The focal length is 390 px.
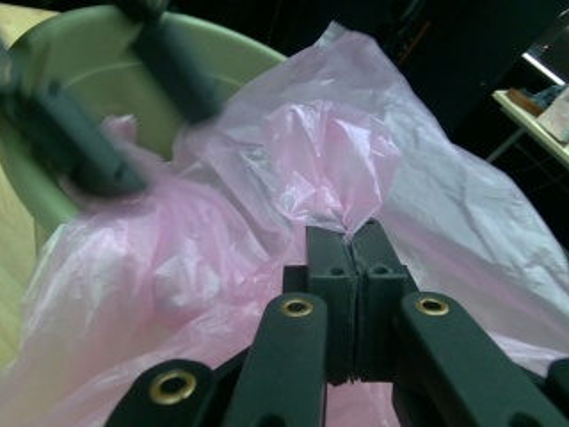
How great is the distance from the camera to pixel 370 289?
8.2cm

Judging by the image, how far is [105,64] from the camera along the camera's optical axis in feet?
0.690

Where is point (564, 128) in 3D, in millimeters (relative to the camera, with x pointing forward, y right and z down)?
(1193, 905, -273)

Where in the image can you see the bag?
(320, 152)

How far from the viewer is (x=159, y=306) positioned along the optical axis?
0.418 ft

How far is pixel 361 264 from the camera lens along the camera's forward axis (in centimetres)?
9.0

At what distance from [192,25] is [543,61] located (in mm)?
1694

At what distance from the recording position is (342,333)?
8.3 centimetres

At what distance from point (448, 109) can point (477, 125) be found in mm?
152

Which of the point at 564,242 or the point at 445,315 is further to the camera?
the point at 564,242

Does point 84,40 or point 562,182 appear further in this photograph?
point 562,182

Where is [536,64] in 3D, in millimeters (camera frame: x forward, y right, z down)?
(1425, 968, -572)

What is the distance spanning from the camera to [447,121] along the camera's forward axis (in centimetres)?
158.5

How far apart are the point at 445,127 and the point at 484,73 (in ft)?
0.813

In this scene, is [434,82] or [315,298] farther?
[434,82]

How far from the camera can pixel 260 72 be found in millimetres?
273

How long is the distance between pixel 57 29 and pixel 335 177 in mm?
141

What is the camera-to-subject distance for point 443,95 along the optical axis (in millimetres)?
1630
